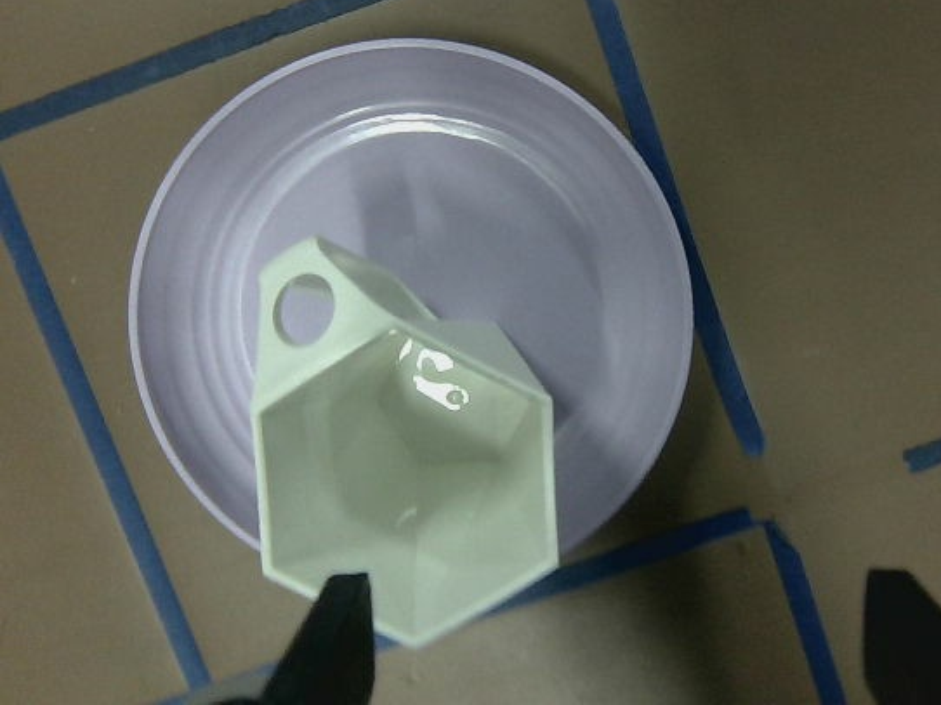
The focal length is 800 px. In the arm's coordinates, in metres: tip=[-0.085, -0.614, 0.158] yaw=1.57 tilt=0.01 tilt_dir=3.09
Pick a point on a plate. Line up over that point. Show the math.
Plate: pixel (573, 252)
Where the gripper would land: (593, 406)
Offset right in the image: about -0.007 m
Offset up in the image: about 0.059 m
Image right, in the arm's axes = (cos(yaw), sin(yaw)) = (cos(1.57), sin(1.57)) = (0.001, 1.000)
Image up, in the arm's axes = (-sin(yaw), cos(yaw)) = (-1.000, 0.001)
Move = offset right * image right + offset up * image up = -0.007 * (0.001, 1.000) + 0.059 * (-1.000, 0.001) = (-0.059, -0.007) m
Goal = tip + move = (-0.085, -0.614) + (-0.059, -0.007) = (-0.144, -0.621) m
Distance to move = sqrt((-0.059)^2 + (-0.007)^2) = 0.059 m
Lined up before moving (within 0.02 m)? 0.059 >= 0.02, so no
